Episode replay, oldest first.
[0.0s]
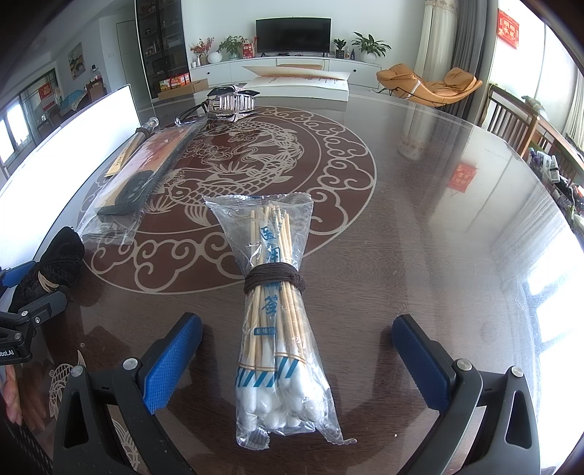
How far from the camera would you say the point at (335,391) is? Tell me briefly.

I'd estimate 9.6 cm.

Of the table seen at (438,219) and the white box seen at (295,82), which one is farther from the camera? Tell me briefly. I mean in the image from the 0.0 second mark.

The white box, by depth.

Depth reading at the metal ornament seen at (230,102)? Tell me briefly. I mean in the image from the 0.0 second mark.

Approximately 24.9 cm.

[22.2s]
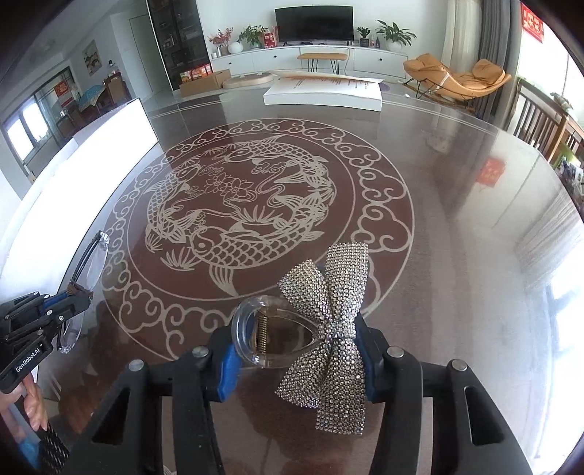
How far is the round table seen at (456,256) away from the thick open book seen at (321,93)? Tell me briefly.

Somewhere around 31.7 cm.

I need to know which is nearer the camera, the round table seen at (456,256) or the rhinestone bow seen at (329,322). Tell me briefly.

The rhinestone bow, I think.

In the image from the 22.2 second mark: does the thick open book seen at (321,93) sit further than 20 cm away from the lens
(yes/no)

yes

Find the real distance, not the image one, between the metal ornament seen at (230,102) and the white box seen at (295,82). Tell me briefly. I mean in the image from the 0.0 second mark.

It comes to 18.3 cm.

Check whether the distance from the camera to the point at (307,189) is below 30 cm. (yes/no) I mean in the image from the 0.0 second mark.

yes

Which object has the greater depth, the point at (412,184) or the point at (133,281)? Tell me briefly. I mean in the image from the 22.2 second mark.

The point at (412,184) is farther.

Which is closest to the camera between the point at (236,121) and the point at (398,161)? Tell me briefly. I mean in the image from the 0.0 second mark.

The point at (398,161) is the nearer one.

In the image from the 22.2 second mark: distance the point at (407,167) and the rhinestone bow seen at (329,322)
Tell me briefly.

Estimated: 20.5 cm.

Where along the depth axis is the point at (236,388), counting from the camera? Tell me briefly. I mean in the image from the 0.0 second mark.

It's 7.0 cm away.

